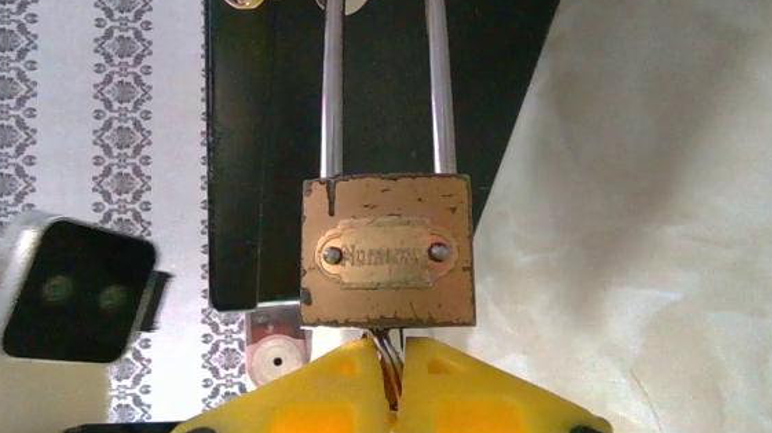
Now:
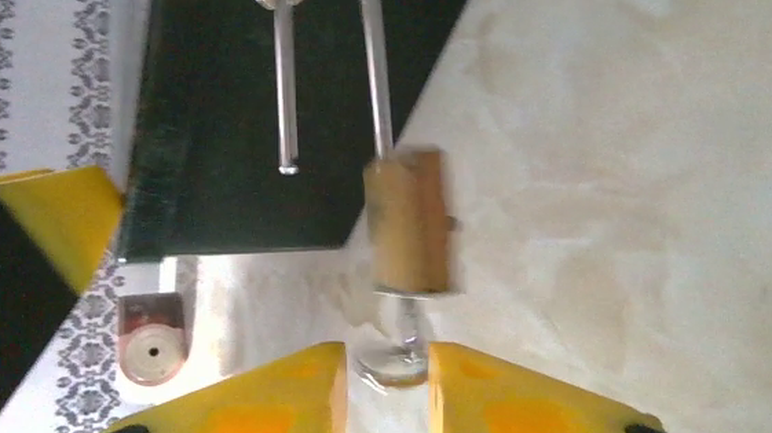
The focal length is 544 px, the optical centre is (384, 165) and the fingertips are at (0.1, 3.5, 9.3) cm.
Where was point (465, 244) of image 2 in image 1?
[544, 285]
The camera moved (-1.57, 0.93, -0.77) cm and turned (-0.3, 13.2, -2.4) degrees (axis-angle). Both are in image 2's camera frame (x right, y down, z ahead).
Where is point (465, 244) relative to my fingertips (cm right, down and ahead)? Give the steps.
Same point in image 1: (544, 285)
Lens distortion: small
Corrected for the turn = (544, 285) rotated by (0.3, -13.2, 2.4) degrees = (409, 281)
Disparity in x = 409 − 465 = -56 px
Pixels from centre = 409 − 384 = 25 px
Depth = (focal length × move right − pixels from centre × move ahead) / disparity = (544 × (-1.57) − 25 × (-0.77)) / (-56) = (-854.08 − (-19.25)) / (-56) = -834.83 / (-56) = 14.9 cm
Right of the camera = (x − centre x) × depth / focal length = (465 − 384) × 14.9 / 544 = 2.2 cm
Down from the camera = (y − centre y) × depth / focal length = (244 − 165) × 14.9 / 544 = 2.2 cm
From the fingertips = (right, down, depth) − fingertips = (2.2, 2.2, 14.9) − (0.1, 3.5, 9.3) = (2.1, -1.3, 5.6) cm
Is that point where the fingertips would close? no
